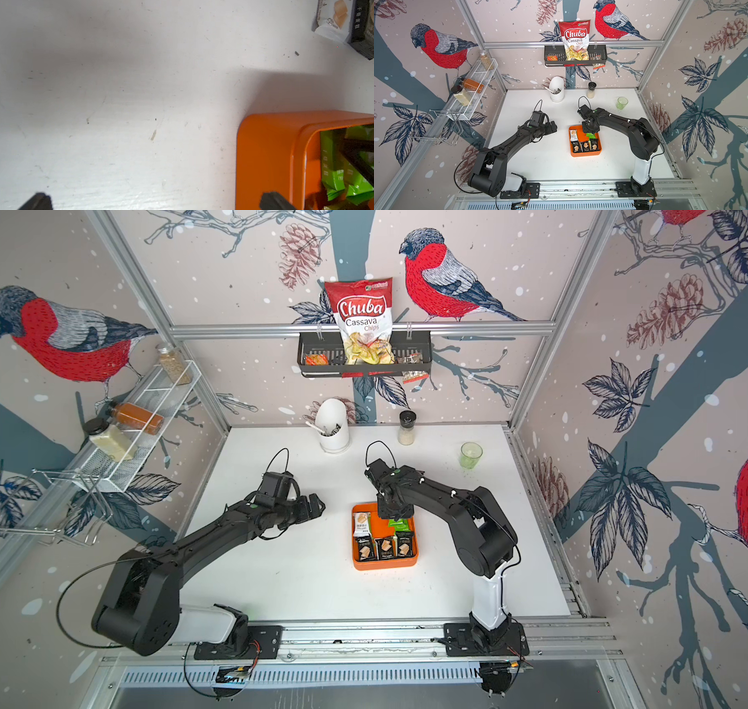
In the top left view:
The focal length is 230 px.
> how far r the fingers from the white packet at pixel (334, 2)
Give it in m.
0.289 m
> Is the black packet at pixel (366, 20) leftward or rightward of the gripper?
right
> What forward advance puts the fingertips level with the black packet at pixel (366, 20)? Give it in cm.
22.4 cm
